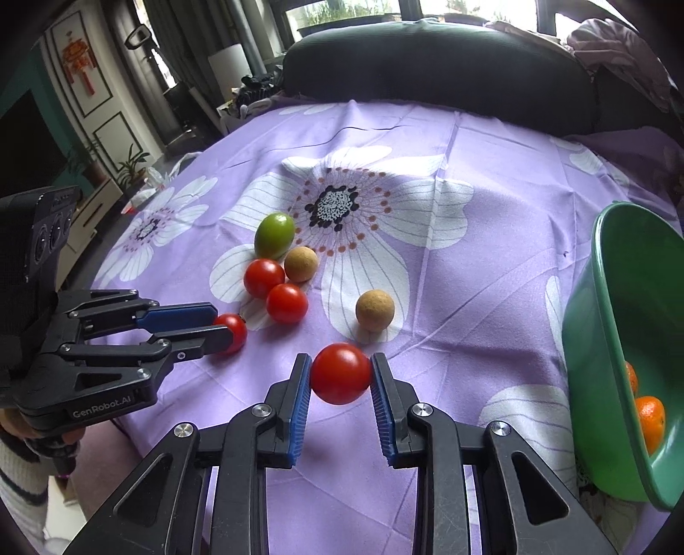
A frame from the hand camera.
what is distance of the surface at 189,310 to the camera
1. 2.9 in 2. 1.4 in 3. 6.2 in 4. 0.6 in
3
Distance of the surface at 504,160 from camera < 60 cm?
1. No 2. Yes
2
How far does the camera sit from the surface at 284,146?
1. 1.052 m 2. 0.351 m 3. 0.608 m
2
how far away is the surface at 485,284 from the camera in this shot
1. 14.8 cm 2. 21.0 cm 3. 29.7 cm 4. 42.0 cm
1
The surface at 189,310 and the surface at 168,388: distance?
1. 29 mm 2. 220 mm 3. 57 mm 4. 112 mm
3
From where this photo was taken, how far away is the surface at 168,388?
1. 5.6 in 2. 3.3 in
1
